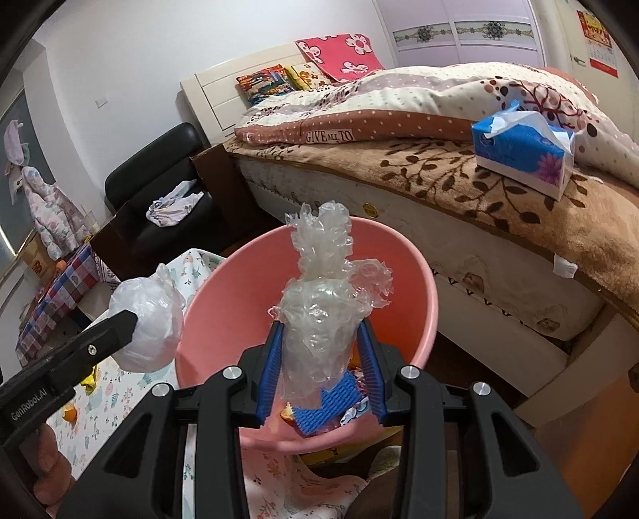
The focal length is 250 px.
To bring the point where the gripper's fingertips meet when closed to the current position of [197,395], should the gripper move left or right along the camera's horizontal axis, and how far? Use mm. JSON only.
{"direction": "left", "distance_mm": 44}

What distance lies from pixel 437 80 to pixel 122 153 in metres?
1.98

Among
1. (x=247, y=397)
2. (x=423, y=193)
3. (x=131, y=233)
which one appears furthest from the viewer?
(x=131, y=233)

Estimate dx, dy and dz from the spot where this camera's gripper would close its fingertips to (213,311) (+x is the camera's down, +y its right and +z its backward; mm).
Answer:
(15, -114, -110)

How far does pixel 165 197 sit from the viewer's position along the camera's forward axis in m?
1.24

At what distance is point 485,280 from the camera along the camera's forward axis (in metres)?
0.33

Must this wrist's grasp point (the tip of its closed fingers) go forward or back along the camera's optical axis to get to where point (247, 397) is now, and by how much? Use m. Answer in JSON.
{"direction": "back", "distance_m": 0.060}

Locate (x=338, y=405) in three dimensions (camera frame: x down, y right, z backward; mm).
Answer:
(159, 20, -244)

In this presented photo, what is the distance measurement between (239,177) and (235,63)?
1073 millimetres

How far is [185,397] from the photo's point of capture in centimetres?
6.6

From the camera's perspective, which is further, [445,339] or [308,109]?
[308,109]

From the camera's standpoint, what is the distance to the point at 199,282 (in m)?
0.33

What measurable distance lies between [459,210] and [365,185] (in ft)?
0.73

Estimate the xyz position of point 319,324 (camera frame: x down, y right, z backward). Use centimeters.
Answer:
(2.6, -0.1, -10.3)

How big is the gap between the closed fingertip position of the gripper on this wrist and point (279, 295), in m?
0.17

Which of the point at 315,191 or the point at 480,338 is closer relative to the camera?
the point at 480,338

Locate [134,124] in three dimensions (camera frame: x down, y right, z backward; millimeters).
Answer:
(-1030, -1380, -1211)

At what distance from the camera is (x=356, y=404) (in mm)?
243

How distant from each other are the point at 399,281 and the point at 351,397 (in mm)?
143

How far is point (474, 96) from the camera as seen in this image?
0.864ft

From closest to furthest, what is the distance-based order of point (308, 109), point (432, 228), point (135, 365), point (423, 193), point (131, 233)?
1. point (135, 365)
2. point (423, 193)
3. point (432, 228)
4. point (308, 109)
5. point (131, 233)

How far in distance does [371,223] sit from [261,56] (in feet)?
6.64

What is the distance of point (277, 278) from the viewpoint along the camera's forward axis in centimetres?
28.5

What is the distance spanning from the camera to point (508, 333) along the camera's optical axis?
0.33 m

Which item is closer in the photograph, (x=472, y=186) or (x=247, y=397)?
(x=247, y=397)

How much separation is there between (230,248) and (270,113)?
759 mm

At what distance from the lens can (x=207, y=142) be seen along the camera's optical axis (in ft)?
4.96
